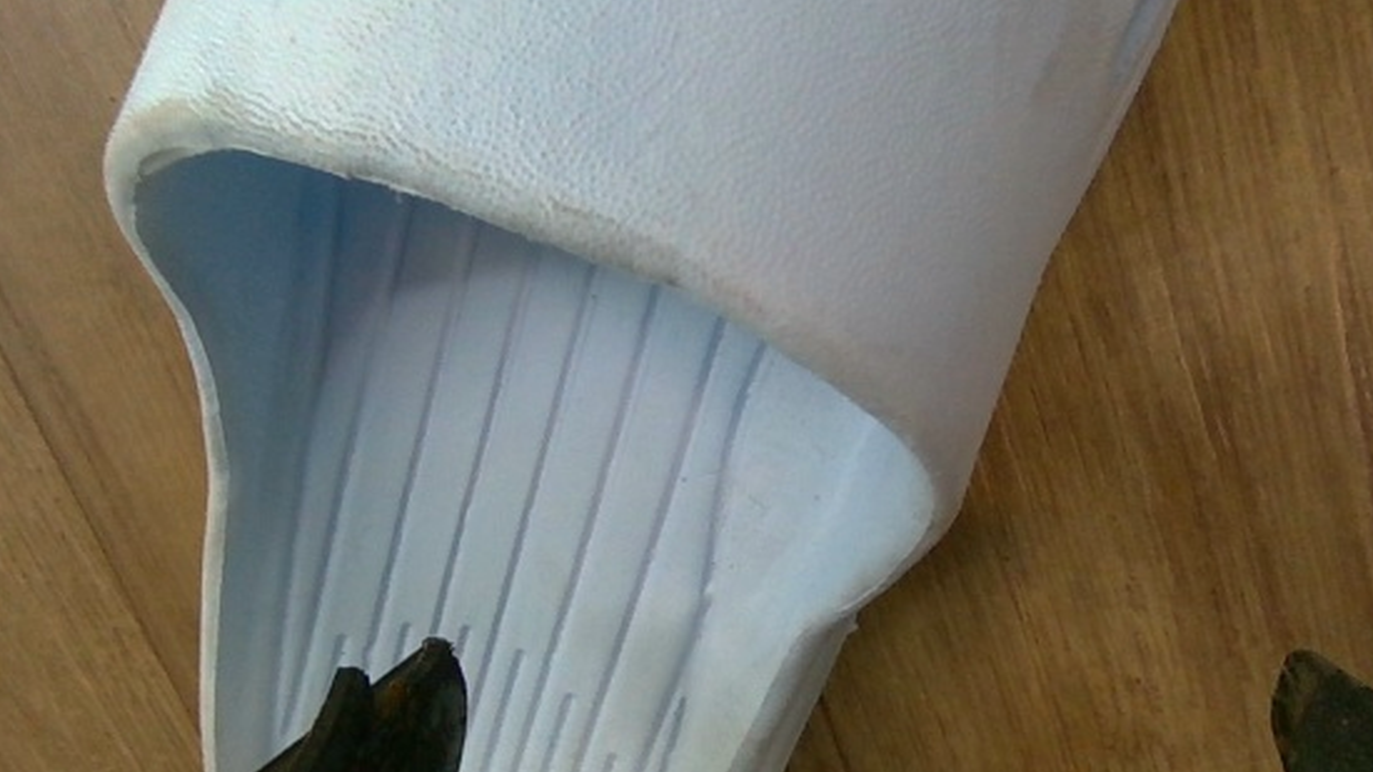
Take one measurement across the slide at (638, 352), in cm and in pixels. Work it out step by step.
True size: about 8.1 cm
Endpoints: (115, 121), (963, 496)
Size in pixels = sqrt((963 - 115)^2 + (496 - 121)^2) = 927 px
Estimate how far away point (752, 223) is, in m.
0.072
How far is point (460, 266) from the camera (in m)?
0.129
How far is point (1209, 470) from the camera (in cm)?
12.9
